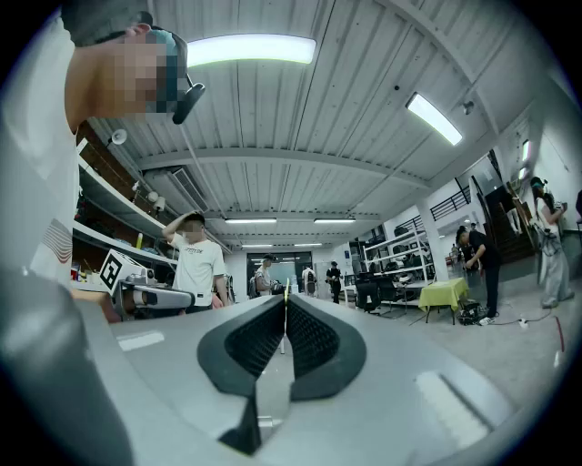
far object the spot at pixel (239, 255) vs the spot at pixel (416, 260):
The spot at pixel (239, 255)
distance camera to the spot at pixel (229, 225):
14 feet
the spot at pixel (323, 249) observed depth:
18 feet
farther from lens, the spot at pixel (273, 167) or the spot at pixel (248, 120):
The spot at pixel (273, 167)
